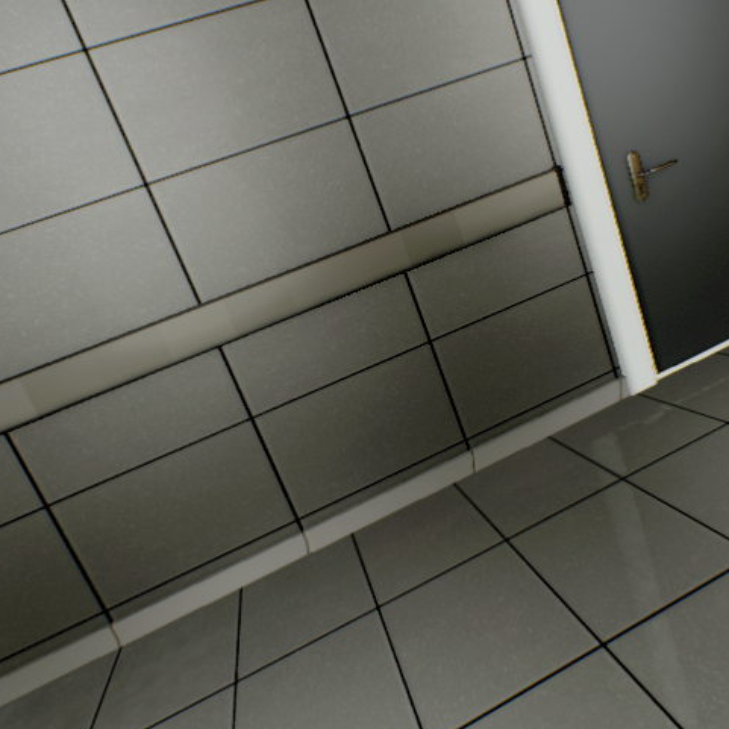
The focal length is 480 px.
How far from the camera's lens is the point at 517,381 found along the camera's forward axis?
223cm

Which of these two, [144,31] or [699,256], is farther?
[699,256]

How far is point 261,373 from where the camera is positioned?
198cm

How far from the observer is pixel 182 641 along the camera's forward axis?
1929mm

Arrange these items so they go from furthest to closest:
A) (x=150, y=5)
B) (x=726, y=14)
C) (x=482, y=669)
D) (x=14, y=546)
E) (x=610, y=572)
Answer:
1. (x=726, y=14)
2. (x=14, y=546)
3. (x=150, y=5)
4. (x=610, y=572)
5. (x=482, y=669)

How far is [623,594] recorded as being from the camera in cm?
139

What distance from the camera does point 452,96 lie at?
193 centimetres

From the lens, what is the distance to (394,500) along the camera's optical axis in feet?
7.18

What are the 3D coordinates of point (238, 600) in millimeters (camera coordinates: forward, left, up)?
(2030, 500, -935)

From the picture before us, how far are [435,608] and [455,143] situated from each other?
5.73 ft

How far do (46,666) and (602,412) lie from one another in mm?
2556

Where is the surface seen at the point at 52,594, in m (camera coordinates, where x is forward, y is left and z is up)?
(1.97, 1.21, -0.88)

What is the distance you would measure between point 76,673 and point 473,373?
198 centimetres

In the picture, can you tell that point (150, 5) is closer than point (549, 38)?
Yes

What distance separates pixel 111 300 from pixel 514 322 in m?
1.66

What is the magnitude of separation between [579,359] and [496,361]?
0.43 meters

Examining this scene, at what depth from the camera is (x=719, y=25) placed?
2098 millimetres

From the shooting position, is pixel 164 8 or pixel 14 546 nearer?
pixel 164 8

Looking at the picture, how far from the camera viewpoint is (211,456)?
2000mm

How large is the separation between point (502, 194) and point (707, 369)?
1.33 m

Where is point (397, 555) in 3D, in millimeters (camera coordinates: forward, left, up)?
(1915, -130, -720)

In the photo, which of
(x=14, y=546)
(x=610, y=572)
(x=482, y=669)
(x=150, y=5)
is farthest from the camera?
(x=14, y=546)

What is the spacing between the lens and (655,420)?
6.84 feet
